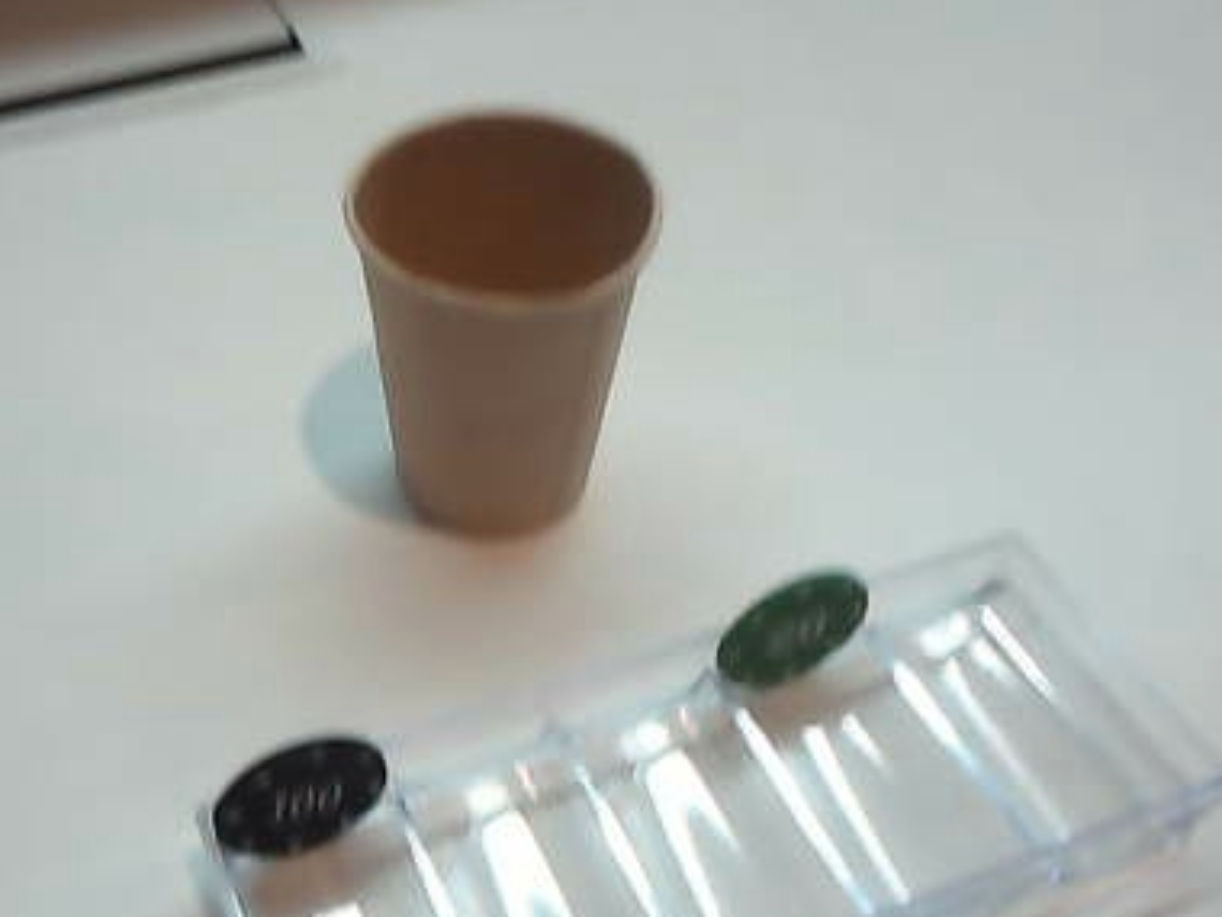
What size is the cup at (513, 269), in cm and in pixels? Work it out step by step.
Physical size: about 10.3 cm
Edge pixels: (483, 114), (562, 512)
Size in the image = sqrt((562 - 483)^2 + (512 - 114)^2) = 406 px
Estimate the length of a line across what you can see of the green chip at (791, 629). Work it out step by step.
Physical size: about 3.6 cm
Edge pixels: (731, 678), (854, 580)
Size in the image = sqrt((854 - 731)^2 + (678 - 580)^2) = 157 px
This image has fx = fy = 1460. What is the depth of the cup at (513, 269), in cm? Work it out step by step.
Depth = focal length * physical size / size in the image = 1460 * 10.3 / 406 = 37.0 cm
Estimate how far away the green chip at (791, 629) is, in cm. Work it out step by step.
Depth = focal length * physical size / size in the image = 1460 * 3.6 / 157 = 33.5 cm
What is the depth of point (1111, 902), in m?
0.313
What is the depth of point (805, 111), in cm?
52.3
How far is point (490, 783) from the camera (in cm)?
33.5
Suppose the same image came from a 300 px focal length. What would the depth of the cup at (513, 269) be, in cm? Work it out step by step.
Depth = focal length * physical size / size in the image = 300 * 10.3 / 406 = 7.6 cm
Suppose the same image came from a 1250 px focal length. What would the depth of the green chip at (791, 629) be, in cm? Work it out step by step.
Depth = focal length * physical size / size in the image = 1250 * 3.6 / 157 = 28.7 cm
